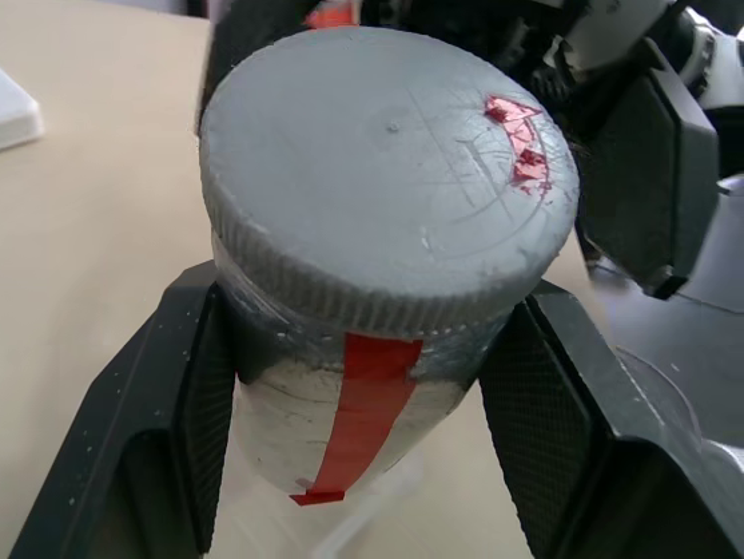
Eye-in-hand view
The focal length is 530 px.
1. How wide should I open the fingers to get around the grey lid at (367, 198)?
The true width of the grey lid at (367, 198) is 4.6 cm.
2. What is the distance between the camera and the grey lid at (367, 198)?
Along the camera's viewing axis, the grey lid at (367, 198) is 6.2 cm out.
